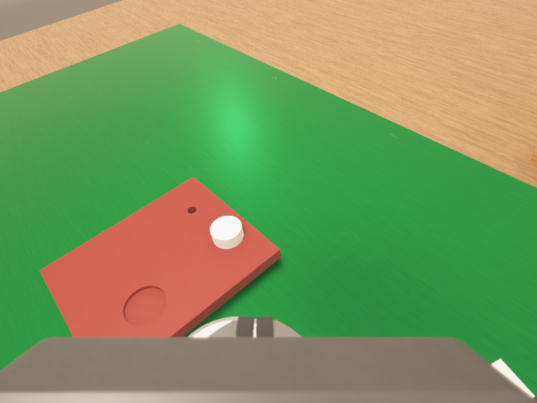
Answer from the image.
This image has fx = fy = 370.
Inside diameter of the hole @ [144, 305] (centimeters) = 4
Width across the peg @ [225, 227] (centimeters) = 3
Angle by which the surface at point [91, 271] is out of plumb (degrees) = 90
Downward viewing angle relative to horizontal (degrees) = 46
